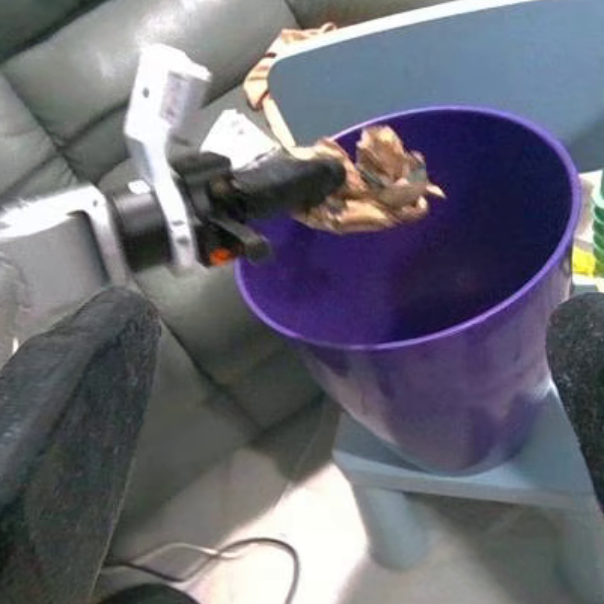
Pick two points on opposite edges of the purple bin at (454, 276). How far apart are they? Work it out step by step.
Real size ≈ 25.3 cm
Opposite edges: (328, 393), (573, 168)
Apparent size = sqrt((573 - 328)^2 + (393 - 168)^2) = 333 px
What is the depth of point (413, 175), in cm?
40.7
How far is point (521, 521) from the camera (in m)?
0.868
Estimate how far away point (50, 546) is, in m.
0.063
